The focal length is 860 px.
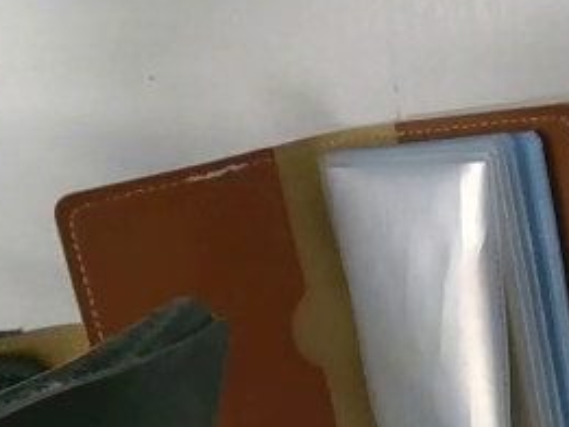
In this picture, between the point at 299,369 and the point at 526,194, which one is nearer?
the point at 526,194

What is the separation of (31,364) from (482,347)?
0.432 ft

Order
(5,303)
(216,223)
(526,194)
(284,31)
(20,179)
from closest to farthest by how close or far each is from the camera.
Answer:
1. (526,194)
2. (216,223)
3. (284,31)
4. (20,179)
5. (5,303)

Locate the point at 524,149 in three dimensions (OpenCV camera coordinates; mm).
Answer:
(55, -14, 190)

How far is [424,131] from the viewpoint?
0.222m

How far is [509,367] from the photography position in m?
0.202

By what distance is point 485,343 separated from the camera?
20.1 cm

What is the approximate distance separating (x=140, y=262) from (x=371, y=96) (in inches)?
2.96

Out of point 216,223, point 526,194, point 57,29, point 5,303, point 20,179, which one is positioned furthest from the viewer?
point 5,303

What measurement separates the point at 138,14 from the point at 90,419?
0.732ft

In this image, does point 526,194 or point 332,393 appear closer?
point 526,194

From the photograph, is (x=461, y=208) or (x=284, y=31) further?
(x=284, y=31)

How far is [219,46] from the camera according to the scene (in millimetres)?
273

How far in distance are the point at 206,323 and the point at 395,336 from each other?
9.5cm

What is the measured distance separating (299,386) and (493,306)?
0.208ft

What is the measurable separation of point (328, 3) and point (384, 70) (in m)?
0.026

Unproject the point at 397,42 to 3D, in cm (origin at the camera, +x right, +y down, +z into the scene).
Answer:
(3.0, -4.5, 22.5)

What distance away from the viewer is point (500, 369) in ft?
0.660

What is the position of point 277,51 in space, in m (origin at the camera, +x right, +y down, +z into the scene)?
(-0.001, -0.047, 0.256)

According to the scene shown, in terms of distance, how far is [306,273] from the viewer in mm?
234

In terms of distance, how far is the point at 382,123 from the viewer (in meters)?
0.235

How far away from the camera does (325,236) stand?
9.25 inches

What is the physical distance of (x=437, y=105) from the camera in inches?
8.70
